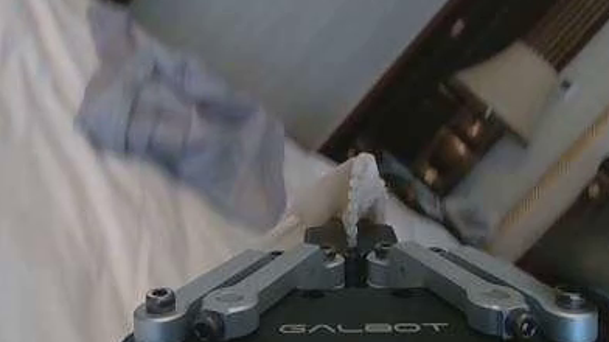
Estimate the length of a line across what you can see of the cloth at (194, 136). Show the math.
Real size: about 42.9 cm
Opposite edges: (100, 70), (285, 199)
Apparent size = sqrt((285 - 100)^2 + (199 - 70)^2) = 226 px
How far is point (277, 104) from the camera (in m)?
3.837
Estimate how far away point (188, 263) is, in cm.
77.3
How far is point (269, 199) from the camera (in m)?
1.116
